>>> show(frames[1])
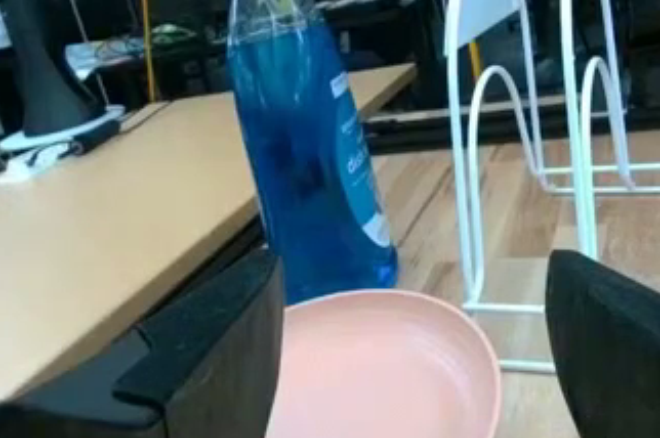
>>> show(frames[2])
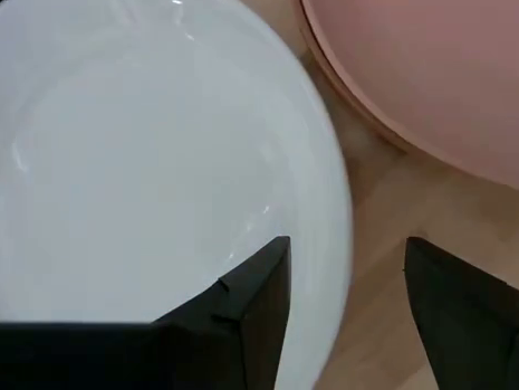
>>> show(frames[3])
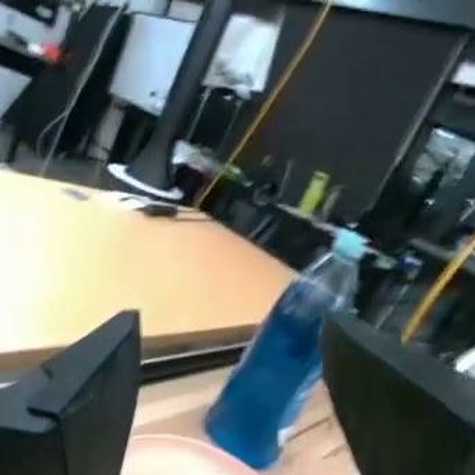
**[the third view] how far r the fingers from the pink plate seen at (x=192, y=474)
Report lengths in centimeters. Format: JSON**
{"answer_cm": 37.4}

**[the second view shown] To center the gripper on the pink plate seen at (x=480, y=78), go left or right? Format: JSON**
{"answer": "right"}

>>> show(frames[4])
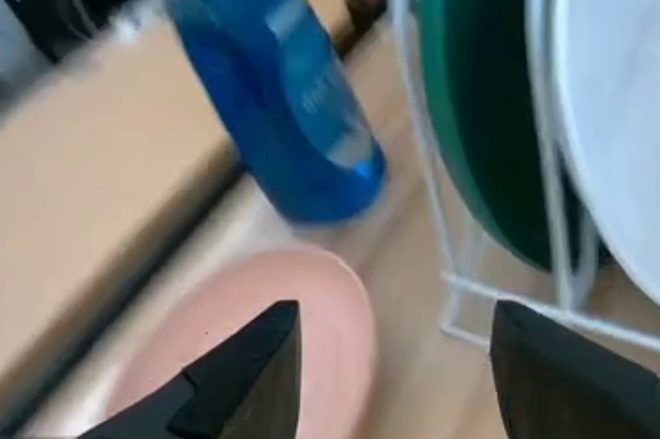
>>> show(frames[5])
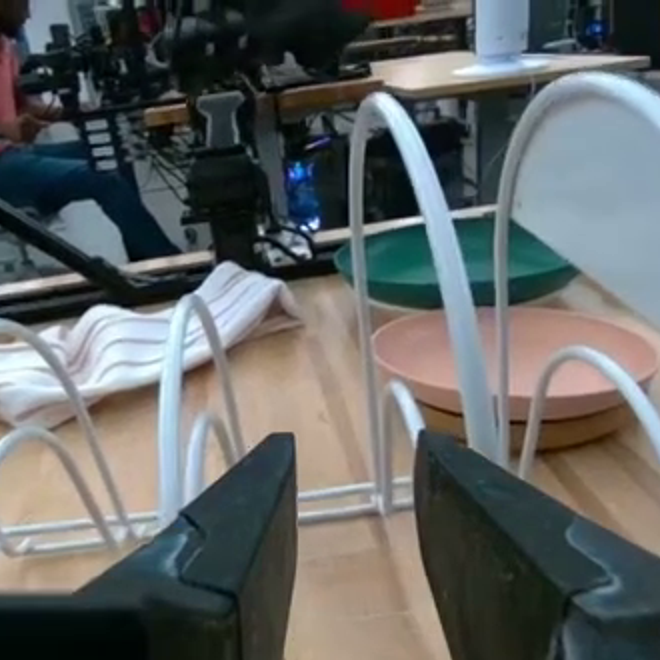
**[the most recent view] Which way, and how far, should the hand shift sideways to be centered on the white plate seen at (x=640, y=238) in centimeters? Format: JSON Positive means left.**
{"left_cm": -7.8}

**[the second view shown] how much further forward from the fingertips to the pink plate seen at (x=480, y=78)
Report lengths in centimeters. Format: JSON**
{"answer_cm": 5.8}

